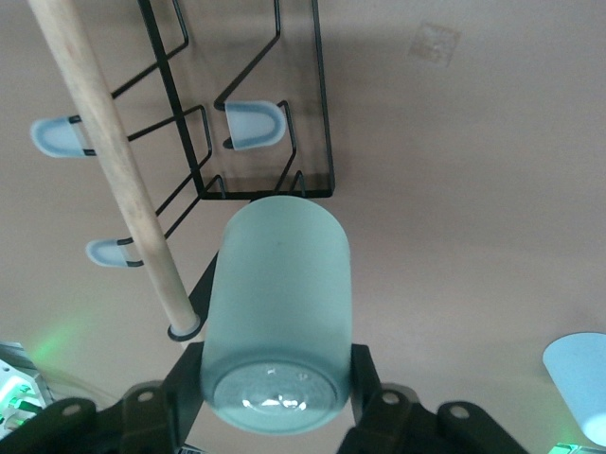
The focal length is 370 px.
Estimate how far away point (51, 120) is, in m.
0.170
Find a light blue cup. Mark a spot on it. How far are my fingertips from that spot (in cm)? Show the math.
Where the fingertips would meet: pixel (281, 361), depth: about 16.4 cm
Light blue cup: pixel (276, 357), depth: about 12.3 cm
Forward = object depth - fingertip depth = 12.3 - 16.4 = -4.1 cm
Right of the fingertips: about 0.1 cm
Down from the fingertips: about -1.6 cm
Straight-line distance = sqrt(forward^2 + right^2 + down^2) = sqrt((-4.1)^2 + 0.1^2 + (-1.6)^2) = 4.4 cm
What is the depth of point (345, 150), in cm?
31.3
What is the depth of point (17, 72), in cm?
32.6
